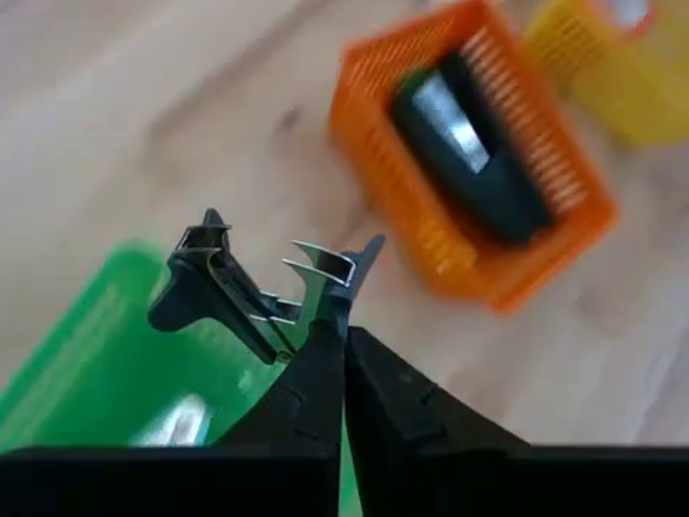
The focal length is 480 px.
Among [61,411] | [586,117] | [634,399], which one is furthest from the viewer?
[586,117]

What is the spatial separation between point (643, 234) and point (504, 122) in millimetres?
181

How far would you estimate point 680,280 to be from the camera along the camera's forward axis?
404 mm

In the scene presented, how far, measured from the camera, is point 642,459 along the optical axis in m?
0.037

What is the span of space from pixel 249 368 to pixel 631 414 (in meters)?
0.280

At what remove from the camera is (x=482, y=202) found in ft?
0.958

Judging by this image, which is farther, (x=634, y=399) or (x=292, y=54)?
(x=634, y=399)

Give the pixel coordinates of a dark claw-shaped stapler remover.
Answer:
(265, 294)

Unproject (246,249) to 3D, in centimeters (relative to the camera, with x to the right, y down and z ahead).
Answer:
(-5.5, -0.5, 26.2)

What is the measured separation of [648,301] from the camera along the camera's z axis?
0.385 metres

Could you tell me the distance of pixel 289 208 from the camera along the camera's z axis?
27.7cm

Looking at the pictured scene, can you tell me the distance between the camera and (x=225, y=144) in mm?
268

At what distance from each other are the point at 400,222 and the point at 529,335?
124 mm

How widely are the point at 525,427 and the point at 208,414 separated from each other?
0.667 ft

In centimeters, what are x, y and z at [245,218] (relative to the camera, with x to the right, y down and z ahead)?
(-5.6, -2.2, 26.5)

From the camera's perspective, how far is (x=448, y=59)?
286 mm

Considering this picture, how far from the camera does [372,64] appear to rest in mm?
267

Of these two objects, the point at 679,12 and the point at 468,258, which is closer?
the point at 468,258
